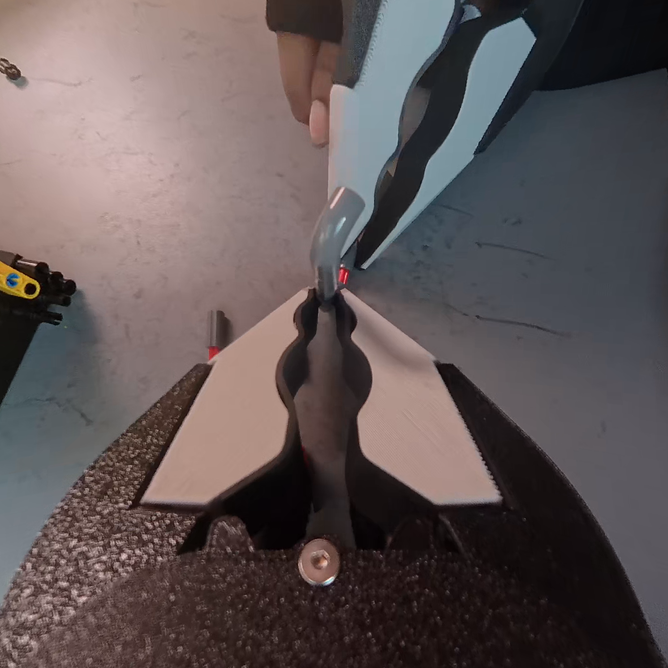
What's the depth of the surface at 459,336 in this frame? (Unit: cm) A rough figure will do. I'd estimate 16 centimetres.
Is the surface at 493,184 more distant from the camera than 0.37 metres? no
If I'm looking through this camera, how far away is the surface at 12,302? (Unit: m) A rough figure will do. Approximately 0.14 metres.
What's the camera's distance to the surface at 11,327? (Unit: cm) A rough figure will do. Somewhere near 14 centimetres.
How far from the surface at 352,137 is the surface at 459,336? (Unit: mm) They're about 92 millimetres apart.
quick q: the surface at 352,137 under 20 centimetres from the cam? yes
